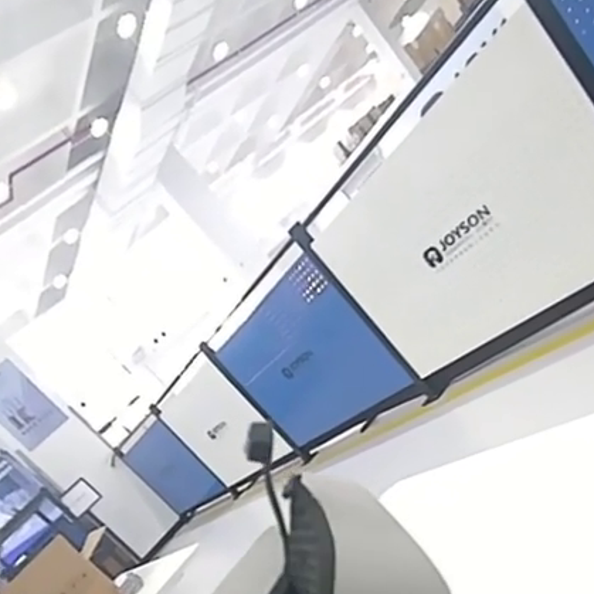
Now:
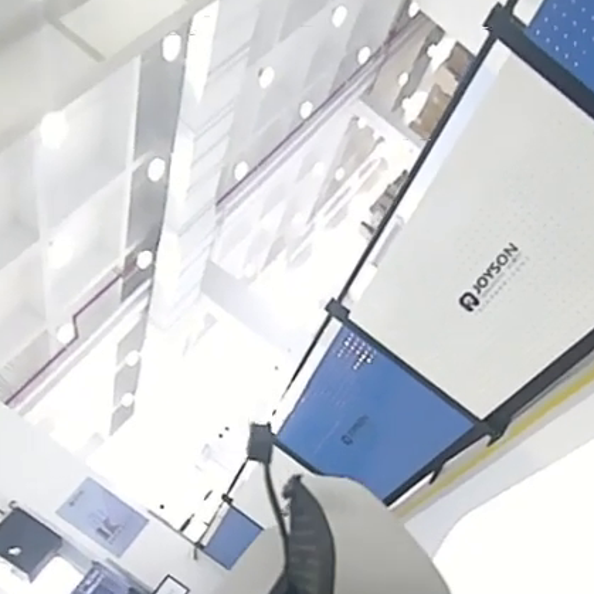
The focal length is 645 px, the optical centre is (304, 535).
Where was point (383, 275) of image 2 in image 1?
[353, 208]
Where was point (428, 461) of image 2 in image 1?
[362, 410]
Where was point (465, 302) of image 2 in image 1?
[429, 256]
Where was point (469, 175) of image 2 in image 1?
[458, 122]
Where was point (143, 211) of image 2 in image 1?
[105, 71]
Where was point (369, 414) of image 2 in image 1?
[313, 351]
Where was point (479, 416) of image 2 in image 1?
[421, 374]
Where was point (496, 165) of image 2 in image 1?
[486, 119]
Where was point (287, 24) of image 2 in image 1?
out of view
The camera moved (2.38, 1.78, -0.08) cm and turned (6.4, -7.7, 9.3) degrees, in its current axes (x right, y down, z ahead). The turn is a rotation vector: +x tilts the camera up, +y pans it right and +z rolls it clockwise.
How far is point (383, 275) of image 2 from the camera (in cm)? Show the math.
Same point in image 1: (353, 208)
Lens distortion: small
With the camera's turn undone = (353, 208) rotated by (-6.4, 7.7, -9.3) degrees = (390, 280)
Parallax in x = 390 − 383 = 7 px, too small to triangulate
Depth ≈ 290.3 cm
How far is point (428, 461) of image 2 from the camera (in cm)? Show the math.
Same point in image 1: (362, 410)
Lens distortion: small
With the camera's turn undone = (362, 410) rotated by (-6.4, 7.7, -9.3) degrees = (434, 467)
Parallax in x = 434 − 428 = 6 px, too small to triangulate
Depth ≈ 355.7 cm
